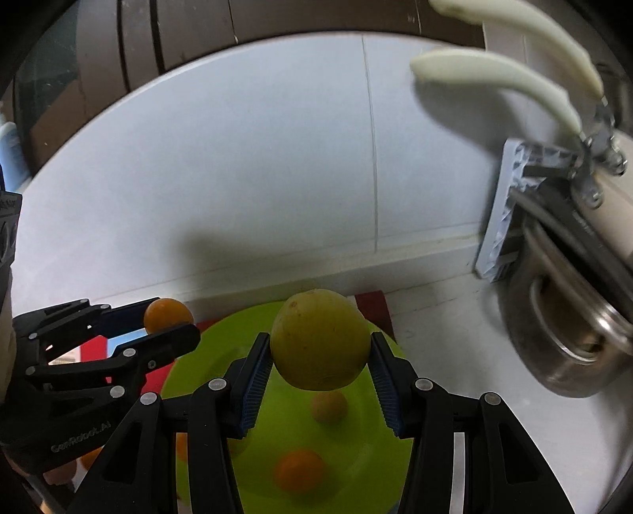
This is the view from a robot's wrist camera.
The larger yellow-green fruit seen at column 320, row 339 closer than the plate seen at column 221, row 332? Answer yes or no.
Yes
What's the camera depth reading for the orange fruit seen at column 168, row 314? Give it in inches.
5.2
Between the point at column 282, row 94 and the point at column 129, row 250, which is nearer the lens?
point at column 282, row 94
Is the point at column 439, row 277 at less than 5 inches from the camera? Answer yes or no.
No
